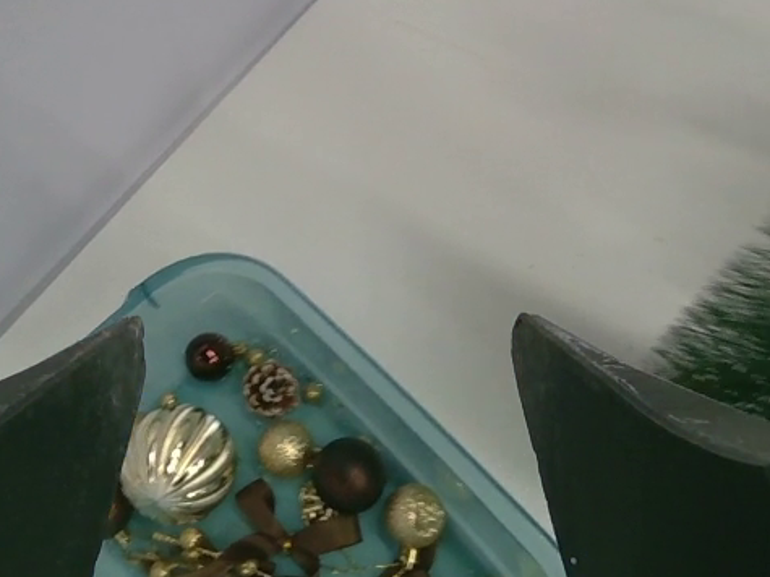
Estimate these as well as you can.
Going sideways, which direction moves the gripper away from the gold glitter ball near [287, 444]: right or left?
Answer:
right
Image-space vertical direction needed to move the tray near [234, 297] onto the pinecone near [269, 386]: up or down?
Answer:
down
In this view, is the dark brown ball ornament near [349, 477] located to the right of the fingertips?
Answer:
Yes.
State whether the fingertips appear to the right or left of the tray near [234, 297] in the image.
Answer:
right
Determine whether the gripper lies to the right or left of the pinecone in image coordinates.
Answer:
right
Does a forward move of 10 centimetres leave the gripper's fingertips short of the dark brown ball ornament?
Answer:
No.
